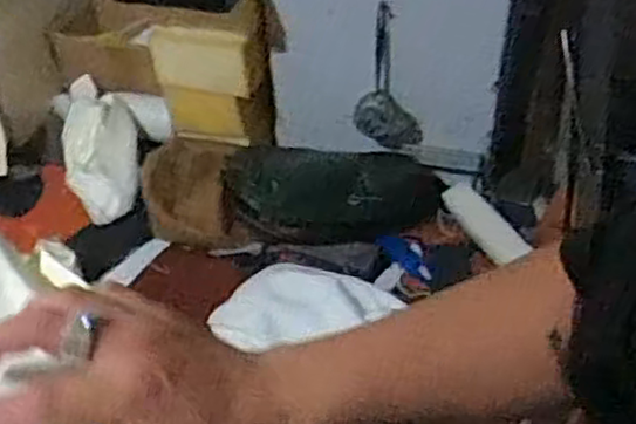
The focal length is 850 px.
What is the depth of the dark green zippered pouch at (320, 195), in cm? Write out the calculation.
Edge pixels: (224, 192), (440, 204)
Real size ≈ 31.6 cm
Size in the image = √((440 - 224)² + (204 - 192)²) = 216 px
Depth = focal length × real size / size in the image = 850 × 31.6 / 216 = 124.4 cm
